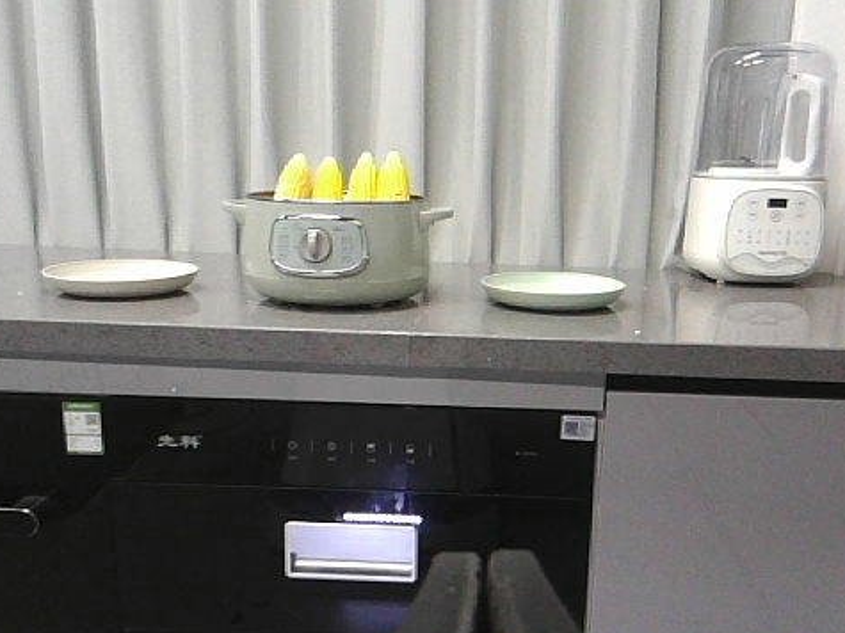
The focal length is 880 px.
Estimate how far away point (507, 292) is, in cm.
114.6
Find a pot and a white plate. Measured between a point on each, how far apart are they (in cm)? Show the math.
Pot: pixel (312, 251), depth ≈ 106.3 cm
White plate: pixel (545, 296), depth ≈ 112.3 cm
Difference in the image plane ≈ 28.8 cm
Depth difference = 112.3 - 106.3 = 6.0 cm
Total distance = √(difference in the image plane² + depth difference²) = √(28.8² + 6.0²) = 29.4 cm
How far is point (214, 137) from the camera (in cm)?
157.6
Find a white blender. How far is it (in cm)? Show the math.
Pixel: (758, 185)
Opposite edges: (749, 282), (766, 44)
Apparent size = √((766 - 749)² + (282 - 44)²) = 239 px
True size ≈ 36.3 cm
Depth = focal length · true size / apparent size = 880 · 36.3 / 239 = 133.7 cm
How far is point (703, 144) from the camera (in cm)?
150.9
